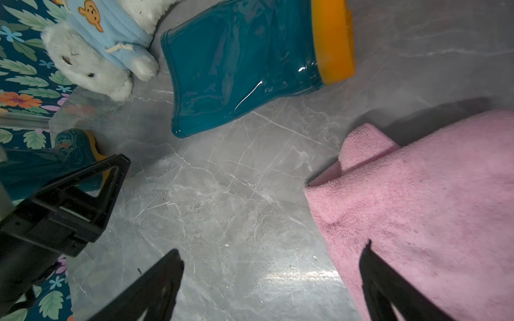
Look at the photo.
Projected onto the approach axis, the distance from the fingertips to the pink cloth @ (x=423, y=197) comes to 0.06 m.
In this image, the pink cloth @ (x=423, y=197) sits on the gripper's right.
